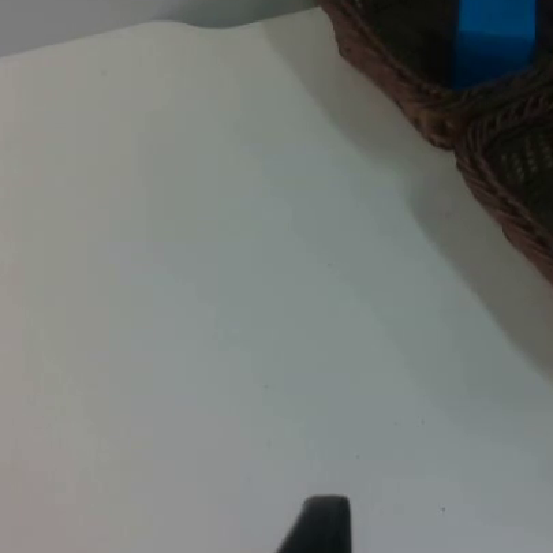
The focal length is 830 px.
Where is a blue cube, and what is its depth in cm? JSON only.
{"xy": [497, 10], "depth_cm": 54.3}
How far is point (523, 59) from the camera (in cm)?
54.0
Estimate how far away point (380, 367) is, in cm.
47.3
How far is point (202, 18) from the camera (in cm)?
64.5
